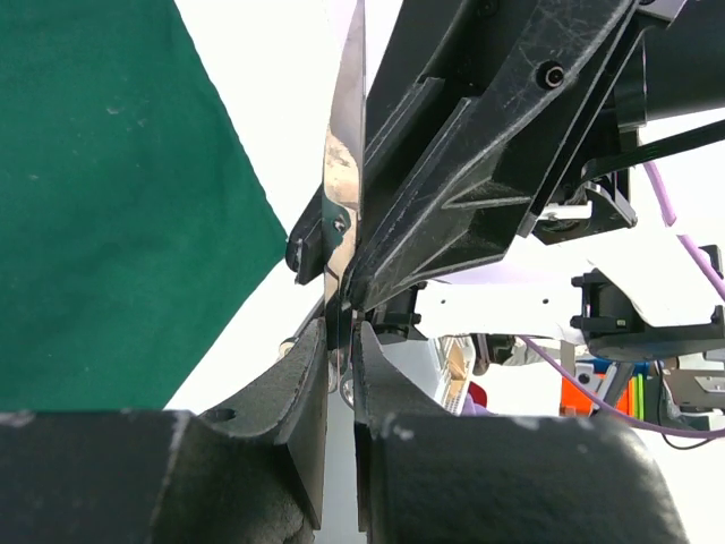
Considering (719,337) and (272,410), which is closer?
(272,410)

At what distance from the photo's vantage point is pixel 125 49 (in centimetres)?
36.9

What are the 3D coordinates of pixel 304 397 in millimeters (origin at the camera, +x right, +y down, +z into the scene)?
(-11, 23, 85)

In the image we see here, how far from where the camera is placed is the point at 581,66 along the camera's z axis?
115mm

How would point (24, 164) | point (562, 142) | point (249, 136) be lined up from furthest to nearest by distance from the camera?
point (249, 136), point (24, 164), point (562, 142)

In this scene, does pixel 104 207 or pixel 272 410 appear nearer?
pixel 272 410

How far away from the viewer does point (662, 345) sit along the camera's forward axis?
0.400 meters

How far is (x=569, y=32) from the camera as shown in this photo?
0.115 m

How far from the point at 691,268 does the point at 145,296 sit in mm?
446

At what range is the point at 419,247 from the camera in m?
0.132

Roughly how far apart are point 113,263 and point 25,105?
12.5cm

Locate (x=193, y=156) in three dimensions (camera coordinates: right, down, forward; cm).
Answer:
(-16.2, -11.7, 43.1)

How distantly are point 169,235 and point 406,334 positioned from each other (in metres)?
0.311

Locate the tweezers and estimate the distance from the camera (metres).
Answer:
[343,170], 0.108 metres

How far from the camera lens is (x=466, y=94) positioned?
13.6 centimetres

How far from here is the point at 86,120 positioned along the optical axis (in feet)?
1.123

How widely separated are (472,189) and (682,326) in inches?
14.02

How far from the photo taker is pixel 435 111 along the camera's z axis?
13.5cm
